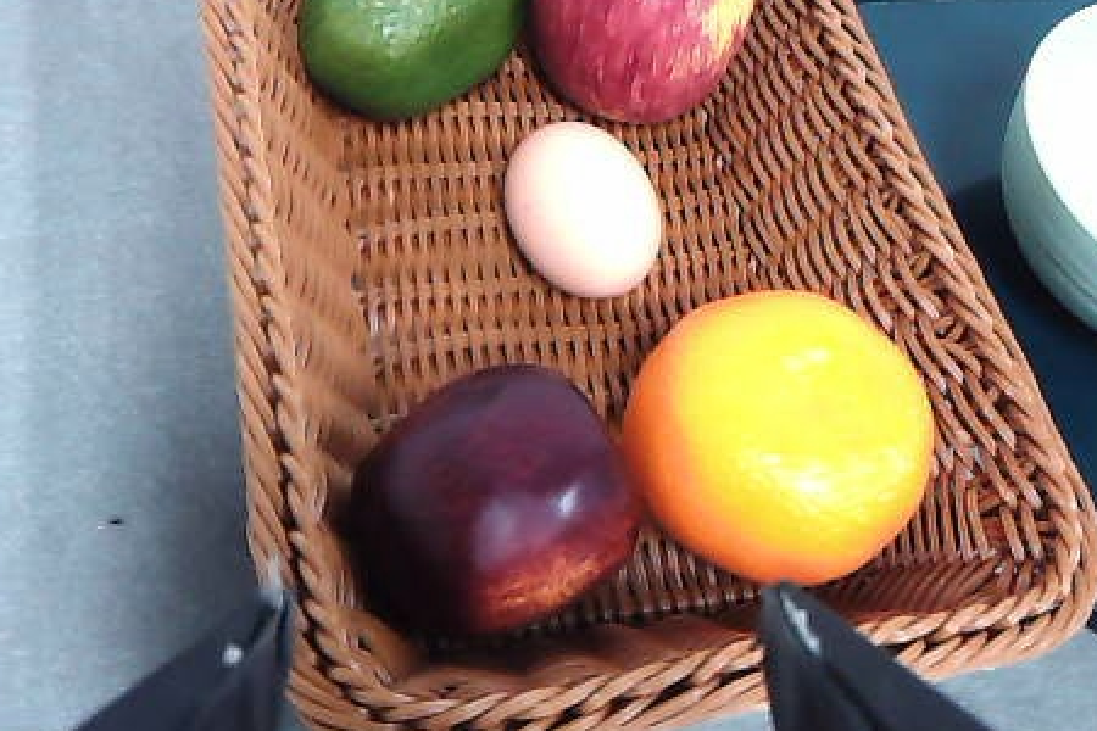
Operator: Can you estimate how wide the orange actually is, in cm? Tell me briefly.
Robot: About 7.4 cm.
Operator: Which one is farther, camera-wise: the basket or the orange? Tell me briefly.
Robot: The basket is more distant.
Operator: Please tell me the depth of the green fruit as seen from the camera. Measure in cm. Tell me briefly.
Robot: Around 32.7 cm.
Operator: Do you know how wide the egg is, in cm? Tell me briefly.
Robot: roughly 4.3 cm
